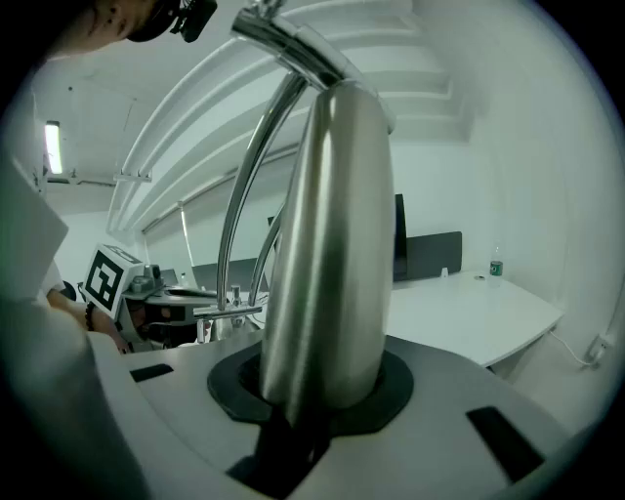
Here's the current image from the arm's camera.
[INFO] relative depth pixel (187, 197) wrt pixel (422, 301): 86.0 cm
[INFO] lens-to-pixel (426, 326) distance: 38.6 cm
[INFO] pixel (416, 198) camera range: 68.9 cm
[INFO] pixel (396, 268) z-depth: 60.3 cm
[INFO] d(pixel (187, 197), pixel (302, 115)): 157.9 cm
[INFO] pixel (425, 309) depth from viewpoint: 47.3 cm
[INFO] pixel (302, 115) distance from viewpoint: 73.2 cm
[INFO] true distance pixel (396, 268) to pixel (426, 326): 27.8 cm
